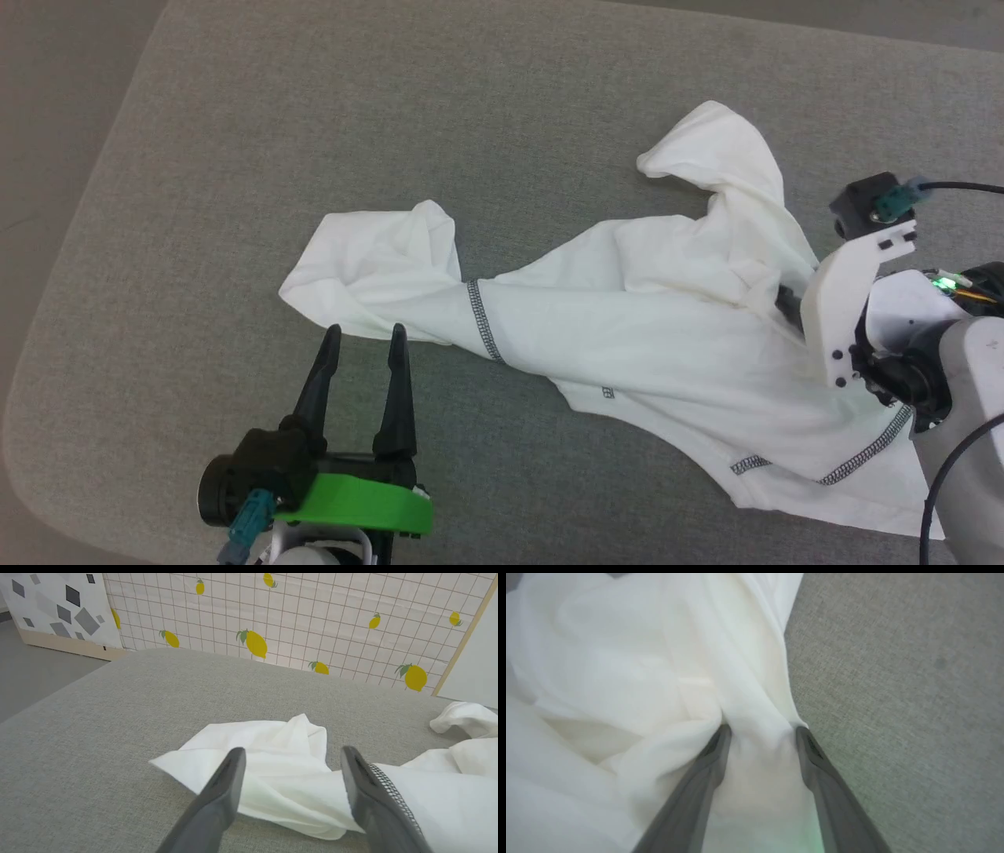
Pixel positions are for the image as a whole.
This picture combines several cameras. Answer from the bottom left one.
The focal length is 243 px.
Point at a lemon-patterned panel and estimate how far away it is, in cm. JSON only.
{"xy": [264, 617], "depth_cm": 82.8}
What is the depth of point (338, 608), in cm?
77.2
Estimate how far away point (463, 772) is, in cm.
21.1
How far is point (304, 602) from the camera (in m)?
0.778
